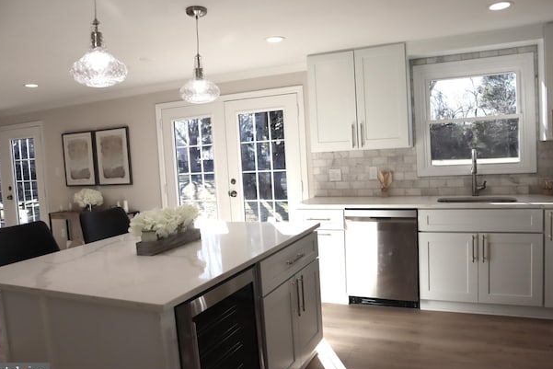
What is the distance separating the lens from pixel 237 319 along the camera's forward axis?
1811 millimetres

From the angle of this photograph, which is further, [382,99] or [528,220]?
[382,99]

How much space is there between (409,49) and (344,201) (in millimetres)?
1416

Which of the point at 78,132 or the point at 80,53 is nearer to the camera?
the point at 80,53

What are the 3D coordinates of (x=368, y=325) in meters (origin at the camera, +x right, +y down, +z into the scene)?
(0.69, 1.05, 3.11)

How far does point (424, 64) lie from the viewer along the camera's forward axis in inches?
147

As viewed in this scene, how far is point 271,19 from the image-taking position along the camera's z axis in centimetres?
278

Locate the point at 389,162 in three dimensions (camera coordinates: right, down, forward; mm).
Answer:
(1056, -206, 3887)

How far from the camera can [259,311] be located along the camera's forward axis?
6.38 ft

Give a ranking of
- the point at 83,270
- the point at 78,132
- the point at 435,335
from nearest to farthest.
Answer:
the point at 83,270
the point at 435,335
the point at 78,132

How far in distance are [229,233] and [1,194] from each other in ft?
17.6

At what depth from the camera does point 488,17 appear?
9.83 feet

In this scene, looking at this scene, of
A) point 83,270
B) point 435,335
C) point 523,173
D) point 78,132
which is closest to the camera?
point 83,270

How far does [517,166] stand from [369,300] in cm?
169

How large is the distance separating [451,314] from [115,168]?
404cm

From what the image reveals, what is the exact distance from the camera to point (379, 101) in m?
3.61

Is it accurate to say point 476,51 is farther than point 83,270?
Yes

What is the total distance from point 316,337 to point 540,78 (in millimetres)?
2685

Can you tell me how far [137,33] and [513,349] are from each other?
3.24 meters

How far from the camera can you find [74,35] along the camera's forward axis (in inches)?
113

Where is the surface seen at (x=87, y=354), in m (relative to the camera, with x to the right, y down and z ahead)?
(-0.68, 0.62, 1.51)

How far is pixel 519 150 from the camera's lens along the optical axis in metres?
3.53

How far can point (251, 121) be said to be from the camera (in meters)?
4.36
